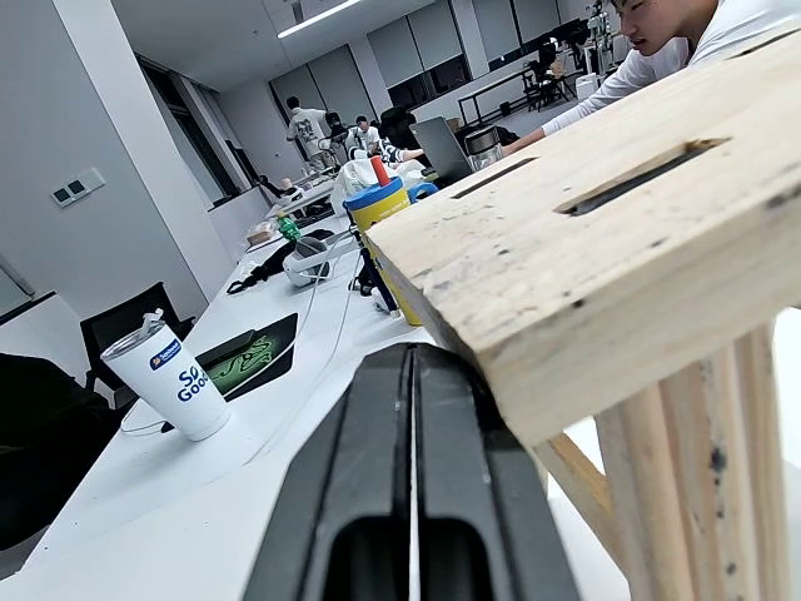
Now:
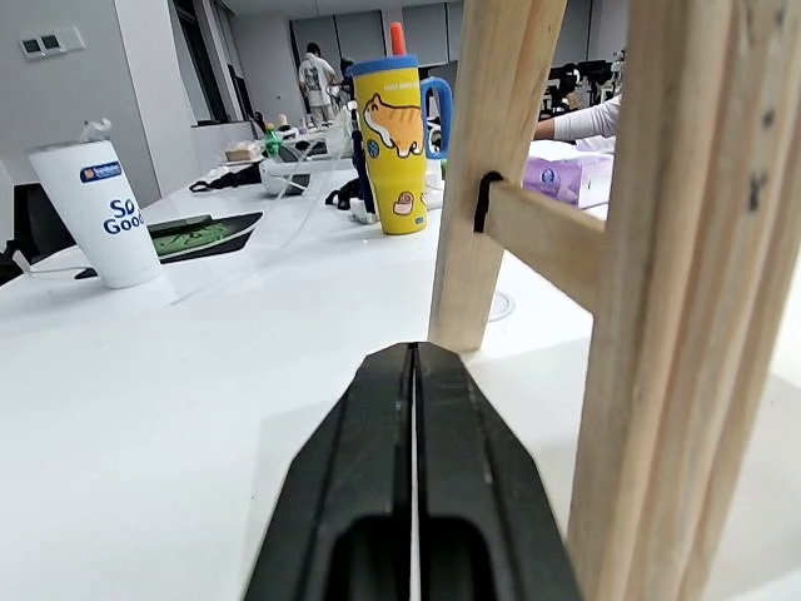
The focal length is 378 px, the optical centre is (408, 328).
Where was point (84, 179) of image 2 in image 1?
[154, 367]
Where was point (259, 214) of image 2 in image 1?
[295, 316]
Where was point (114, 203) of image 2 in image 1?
[182, 375]
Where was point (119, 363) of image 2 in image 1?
[227, 542]
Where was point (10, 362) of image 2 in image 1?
[140, 551]
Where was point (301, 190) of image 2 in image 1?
[323, 279]
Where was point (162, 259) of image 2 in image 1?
[227, 397]
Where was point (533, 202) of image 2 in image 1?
hidden
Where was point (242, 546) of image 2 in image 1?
out of view
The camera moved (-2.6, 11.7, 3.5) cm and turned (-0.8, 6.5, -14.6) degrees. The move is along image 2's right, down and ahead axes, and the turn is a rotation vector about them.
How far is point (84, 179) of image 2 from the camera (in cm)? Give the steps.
Match in image 1: (154, 367)
Lens distortion: small
Without the rotation = (154, 367) rotated by (0.8, -6.5, 14.6) degrees = (86, 288)
Parallax in y = 288 - 179 = 109 px
Pixels from centre = 288 - 328 = -40 px
Depth = (focal length * move down - pixels from centre * move ahead) / parallax = (378 * 11.7 - (-40) * 3.5) / 109 = (4422.6 - (-140)) / 109 = 4562.6 / 109 = 41.9 cm
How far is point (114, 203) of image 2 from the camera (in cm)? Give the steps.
Match in image 1: (182, 375)
Lens distortion: small
Without the rotation = (182, 375) rotated by (0.8, -6.5, 14.6) degrees = (115, 304)
Parallax in y = 304 - 203 = 101 px
Pixels from centre = 304 - 328 = -24 px
Depth = (focal length * move down - pixels from centre * move ahead) / parallax = (378 * 11.7 - (-24) * 3.5) / 101 = (4422.6 - (-84)) / 101 = 4506.6 / 101 = 44.6 cm
